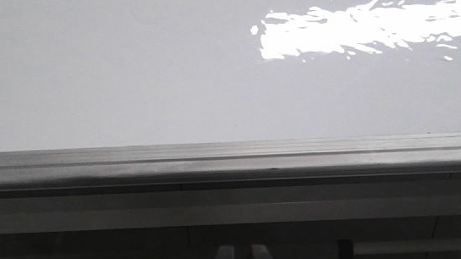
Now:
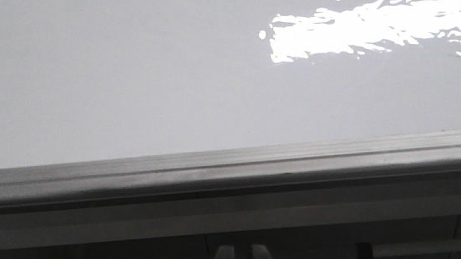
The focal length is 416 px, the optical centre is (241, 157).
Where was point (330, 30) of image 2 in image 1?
[322, 28]
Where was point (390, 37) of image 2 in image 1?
[381, 39]
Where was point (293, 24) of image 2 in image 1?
[286, 21]
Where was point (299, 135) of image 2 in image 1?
[286, 132]
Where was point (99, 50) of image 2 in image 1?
[88, 36]
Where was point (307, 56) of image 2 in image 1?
[298, 53]
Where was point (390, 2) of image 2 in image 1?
[382, 5]
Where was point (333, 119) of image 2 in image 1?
[321, 117]
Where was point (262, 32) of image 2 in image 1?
[254, 27]
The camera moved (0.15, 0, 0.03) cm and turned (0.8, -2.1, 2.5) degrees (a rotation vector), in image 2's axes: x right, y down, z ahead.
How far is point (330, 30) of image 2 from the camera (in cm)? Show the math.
Same point in image 1: (322, 28)
Lens distortion: small
With the camera's turn undone = (322, 28) rotated by (-0.8, 2.1, -2.5) degrees = (332, 30)
Parallax in x = 332 − 330 = 2 px, too small to triangulate
Depth ≈ 25.6 cm
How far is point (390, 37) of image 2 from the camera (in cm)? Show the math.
Same point in image 1: (381, 39)
Lens distortion: small
With the camera's turn undone = (381, 39) rotated by (-0.8, 2.1, -2.5) degrees = (392, 37)
Parallax in x = 392 − 390 = 2 px, too small to triangulate
Depth ≈ 25.3 cm
